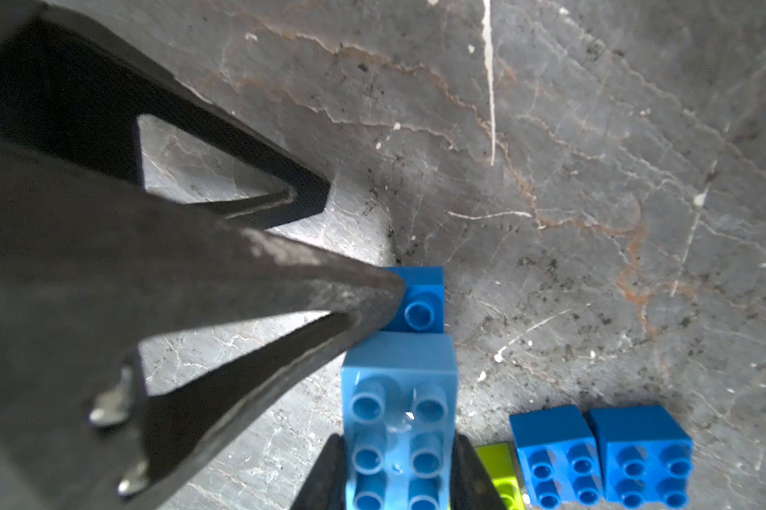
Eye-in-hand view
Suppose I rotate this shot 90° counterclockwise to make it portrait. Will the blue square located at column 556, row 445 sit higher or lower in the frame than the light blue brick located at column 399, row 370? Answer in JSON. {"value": "higher"}
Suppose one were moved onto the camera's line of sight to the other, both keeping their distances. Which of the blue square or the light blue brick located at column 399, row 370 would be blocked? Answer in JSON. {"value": "the blue square"}
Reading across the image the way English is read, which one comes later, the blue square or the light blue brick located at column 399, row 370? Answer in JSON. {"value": "the blue square"}
